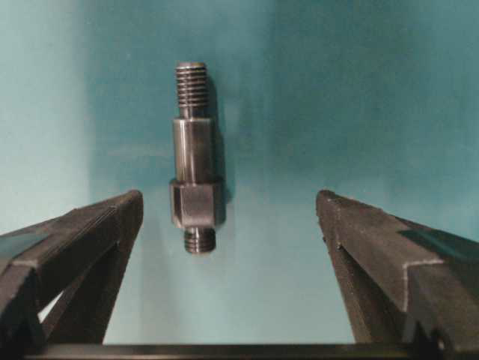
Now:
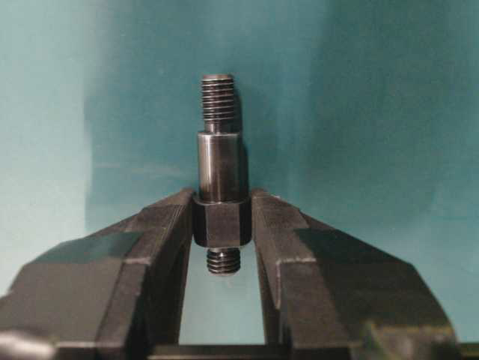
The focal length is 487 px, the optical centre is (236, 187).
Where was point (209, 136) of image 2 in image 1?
[184, 122]
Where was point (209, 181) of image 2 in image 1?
[184, 164]
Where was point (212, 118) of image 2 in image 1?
[186, 104]
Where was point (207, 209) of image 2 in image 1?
[182, 191]
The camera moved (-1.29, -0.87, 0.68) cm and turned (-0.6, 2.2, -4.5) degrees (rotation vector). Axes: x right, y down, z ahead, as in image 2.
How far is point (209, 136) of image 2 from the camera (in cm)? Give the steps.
Same point in image 1: (184, 122)
Lens distortion: small
Without the rotation = (184, 122) rotated by (0.6, -2.2, 4.5) degrees = (170, 112)
Shift in x = 170 − 209 = -39 px
Pixels from centre = 170 − 236 = -66 px
Depth = (focal length × move right − pixels from centre × move ahead) ÷ shift = (487 × (-1.29) − (-66) × 0.68) ÷ (-39) = (-628.23 − (-44.88)) ÷ (-39) = -583.35 ÷ (-39) = 15.0 cm
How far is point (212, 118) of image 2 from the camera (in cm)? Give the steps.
Same point in image 1: (186, 104)
Lens distortion: small
Without the rotation = (186, 104) rotated by (0.6, -2.2, 4.5) degrees = (174, 94)
Shift in x = 174 − 212 = -38 px
Pixels from centre = 174 − 236 = -62 px
Depth = (focal length × move right − pixels from centre × move ahead) ÷ shift = (487 × (-1.29) − (-62) × 0.68) ÷ (-38) = (-628.23 − (-42.16)) ÷ (-38) = -586.07 ÷ (-38) = 15.4 cm
